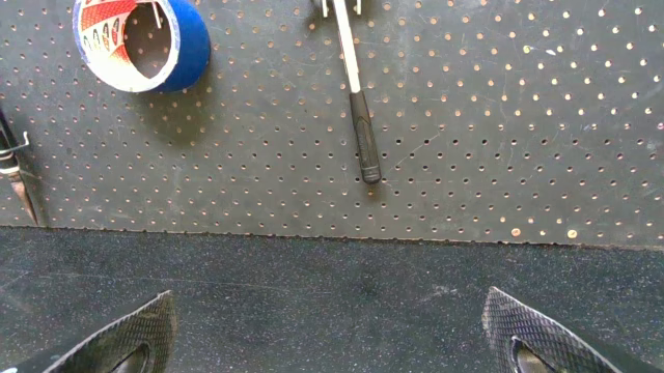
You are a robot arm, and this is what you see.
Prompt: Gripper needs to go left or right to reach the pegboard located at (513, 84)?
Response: right

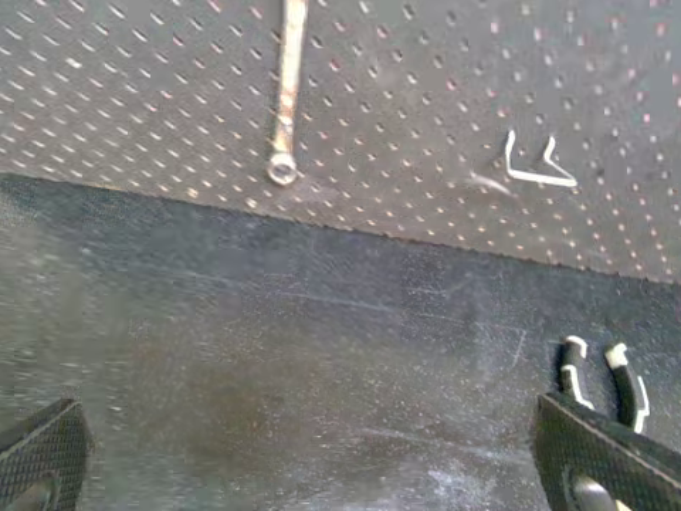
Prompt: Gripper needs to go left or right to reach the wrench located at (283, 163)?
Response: left

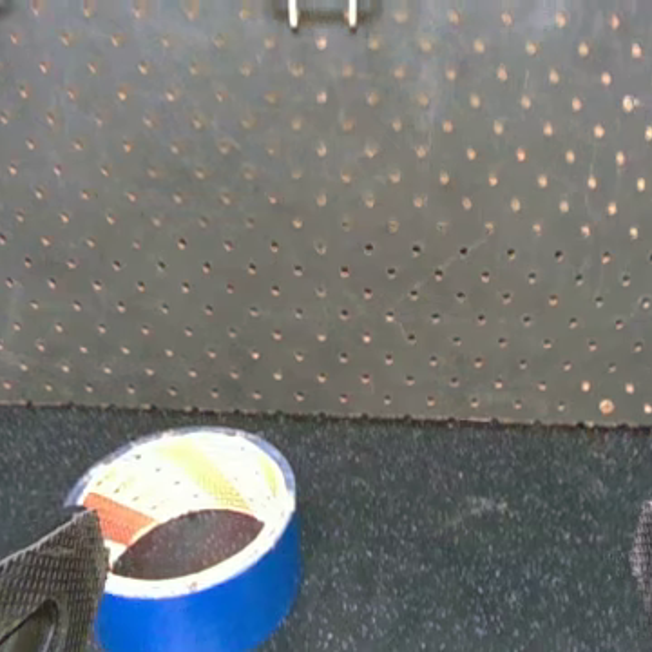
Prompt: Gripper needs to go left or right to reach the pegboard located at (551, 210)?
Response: right

